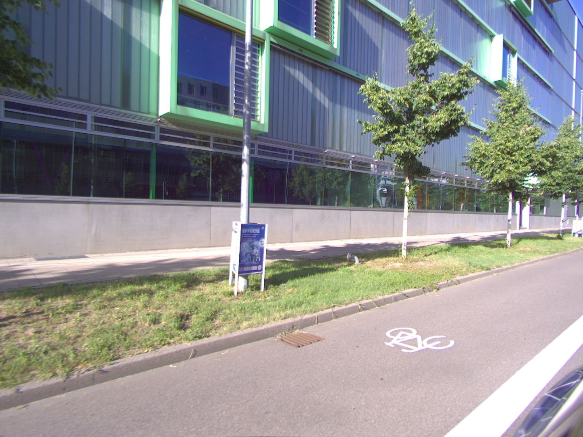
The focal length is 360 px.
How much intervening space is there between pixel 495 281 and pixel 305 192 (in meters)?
72.0

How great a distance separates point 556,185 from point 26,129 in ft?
91.3

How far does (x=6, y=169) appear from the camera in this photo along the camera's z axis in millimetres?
7957

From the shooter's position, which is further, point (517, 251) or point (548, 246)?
point (548, 246)

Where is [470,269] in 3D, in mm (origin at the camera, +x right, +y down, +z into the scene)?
(4618, 1271, 9754)

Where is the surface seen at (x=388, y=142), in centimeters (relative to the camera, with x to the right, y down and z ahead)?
(264, -200, 1005)

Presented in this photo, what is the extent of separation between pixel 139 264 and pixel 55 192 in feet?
9.80

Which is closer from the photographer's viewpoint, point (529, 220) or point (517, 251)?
point (517, 251)

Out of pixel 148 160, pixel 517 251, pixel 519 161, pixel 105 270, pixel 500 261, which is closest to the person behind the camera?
pixel 105 270

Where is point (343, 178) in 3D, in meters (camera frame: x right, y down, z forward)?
(3.31, -2.44, 23.40)

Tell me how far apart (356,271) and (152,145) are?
22.2ft

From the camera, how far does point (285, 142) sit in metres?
14.0

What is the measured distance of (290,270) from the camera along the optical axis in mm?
7936

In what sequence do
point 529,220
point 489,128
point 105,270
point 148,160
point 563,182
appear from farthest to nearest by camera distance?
1. point 529,220
2. point 563,182
3. point 489,128
4. point 148,160
5. point 105,270

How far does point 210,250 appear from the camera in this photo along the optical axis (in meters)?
10.7

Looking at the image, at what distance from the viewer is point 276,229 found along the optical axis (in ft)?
45.3

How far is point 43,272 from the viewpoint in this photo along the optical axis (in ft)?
21.8

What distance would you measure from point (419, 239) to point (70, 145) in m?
14.5

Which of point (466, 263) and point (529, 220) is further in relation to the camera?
point (529, 220)

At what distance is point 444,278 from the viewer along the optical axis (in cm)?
832

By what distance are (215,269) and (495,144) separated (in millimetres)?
15824

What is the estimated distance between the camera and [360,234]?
17413 mm

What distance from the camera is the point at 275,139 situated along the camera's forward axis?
1360 centimetres
